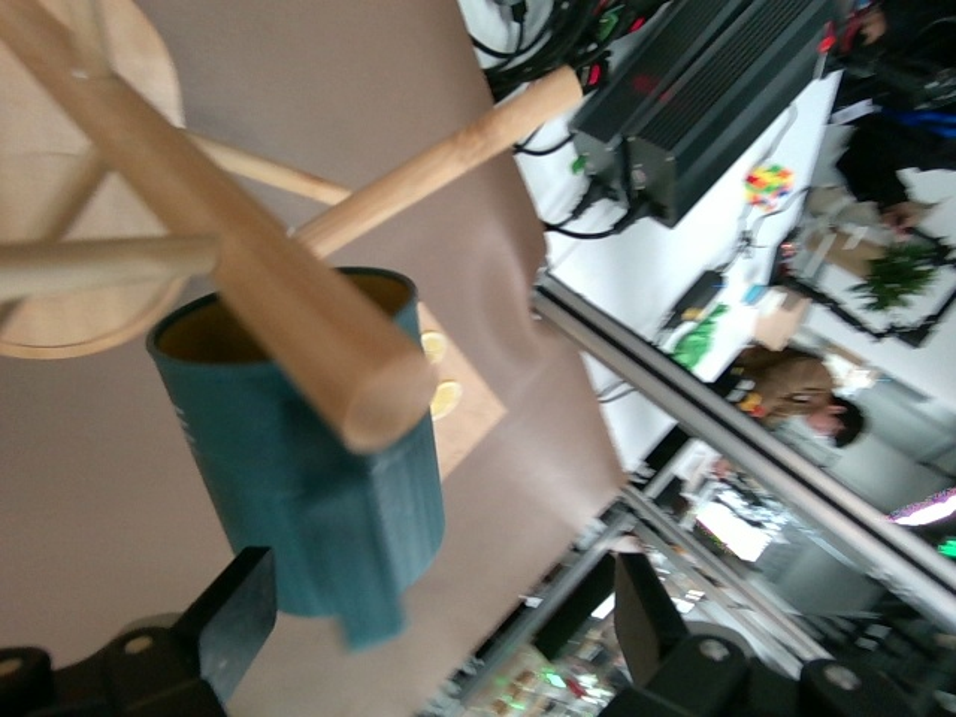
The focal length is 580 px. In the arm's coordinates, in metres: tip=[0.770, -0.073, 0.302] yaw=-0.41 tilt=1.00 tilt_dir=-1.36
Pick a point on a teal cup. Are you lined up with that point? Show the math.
Teal cup: at (350, 522)
Spot straight below the gripper: (411, 544)
Gap right in the picture ≈ -0.012 m
Gap up in the picture ≈ 0.020 m
Picture right, in the arm's axes = (cos(yaw), sin(yaw)) = (cos(-0.41), sin(-0.41)) = (0.917, -0.399)
Picture up, in the arm's axes = (-sin(yaw), cos(yaw)) = (0.399, 0.917)
Move = gap right · picture right + gap up · picture up = -0.012 · (0.917, -0.399) + 0.020 · (0.399, 0.917) = (-0.003, 0.023) m
New position = tip + move = (0.770, -0.073) + (-0.003, 0.023) = (0.767, -0.050) m
Distance to move = √((-0.003)² + 0.023²) = 0.023 m
Lined up (within 0.02 m)? 0.023 ≥ 0.02, so no
